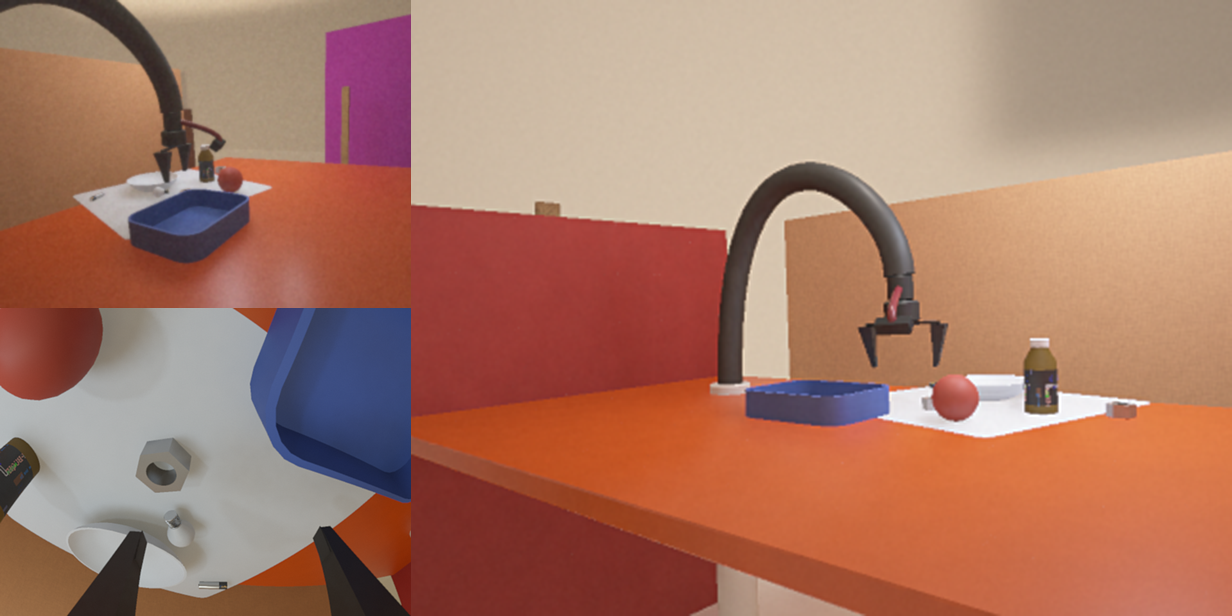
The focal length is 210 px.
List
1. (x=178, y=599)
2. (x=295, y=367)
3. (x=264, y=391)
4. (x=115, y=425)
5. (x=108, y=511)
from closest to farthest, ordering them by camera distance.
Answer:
1. (x=264, y=391)
2. (x=295, y=367)
3. (x=115, y=425)
4. (x=108, y=511)
5. (x=178, y=599)

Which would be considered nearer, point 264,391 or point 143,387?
point 264,391

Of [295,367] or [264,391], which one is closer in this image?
[264,391]

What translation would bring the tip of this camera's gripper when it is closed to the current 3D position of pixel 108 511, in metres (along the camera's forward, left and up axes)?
(0.107, 0.131, -0.014)

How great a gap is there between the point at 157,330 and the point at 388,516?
1.230 ft

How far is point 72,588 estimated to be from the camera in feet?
1.36

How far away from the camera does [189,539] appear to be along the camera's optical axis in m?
0.20

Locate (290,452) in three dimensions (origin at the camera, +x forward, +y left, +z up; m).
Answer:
(0.111, -0.049, 0.006)

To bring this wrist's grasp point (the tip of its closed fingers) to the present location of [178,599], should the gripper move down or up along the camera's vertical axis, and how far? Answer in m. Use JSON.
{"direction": "down", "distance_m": 0.356}

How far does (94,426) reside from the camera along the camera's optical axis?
15.5 cm

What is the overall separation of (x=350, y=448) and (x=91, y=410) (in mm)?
226

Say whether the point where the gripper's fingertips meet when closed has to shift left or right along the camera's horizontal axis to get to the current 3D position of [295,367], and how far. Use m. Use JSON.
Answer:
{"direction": "right", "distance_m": 0.044}

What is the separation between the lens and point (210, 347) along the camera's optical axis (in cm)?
12.0

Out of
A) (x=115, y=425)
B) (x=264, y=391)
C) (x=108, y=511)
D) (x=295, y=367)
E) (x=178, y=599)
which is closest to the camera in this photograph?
(x=264, y=391)

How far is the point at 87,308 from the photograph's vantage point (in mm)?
70

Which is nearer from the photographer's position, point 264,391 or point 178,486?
point 264,391

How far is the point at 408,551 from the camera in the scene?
1.089ft

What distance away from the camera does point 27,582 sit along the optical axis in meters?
0.36

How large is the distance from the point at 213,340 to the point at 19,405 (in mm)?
190

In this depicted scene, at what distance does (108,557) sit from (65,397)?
243mm

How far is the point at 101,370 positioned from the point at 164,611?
59.1cm

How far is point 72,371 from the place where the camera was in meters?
0.08

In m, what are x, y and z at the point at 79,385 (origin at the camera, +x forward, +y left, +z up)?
(0.134, 0.098, 0.060)

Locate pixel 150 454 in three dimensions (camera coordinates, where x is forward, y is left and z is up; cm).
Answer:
(14.6, 4.0, 0.5)

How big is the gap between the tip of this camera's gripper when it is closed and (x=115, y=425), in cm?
12.3

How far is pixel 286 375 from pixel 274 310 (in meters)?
0.06

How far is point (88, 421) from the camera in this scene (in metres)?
0.15
